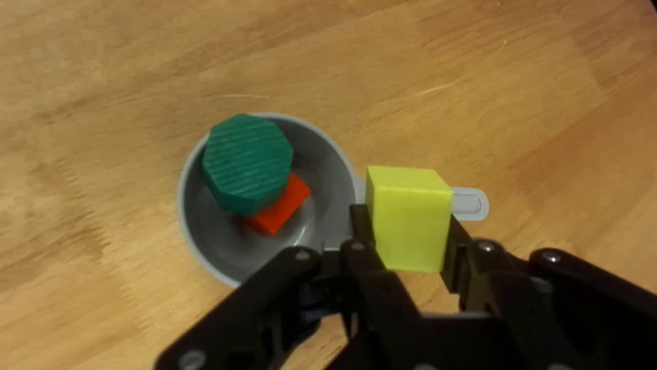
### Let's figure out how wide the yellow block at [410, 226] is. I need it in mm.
30 mm

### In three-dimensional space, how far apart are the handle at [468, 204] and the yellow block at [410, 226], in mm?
85 mm

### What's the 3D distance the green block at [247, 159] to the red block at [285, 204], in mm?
45 mm

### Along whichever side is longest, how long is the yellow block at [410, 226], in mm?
44 mm

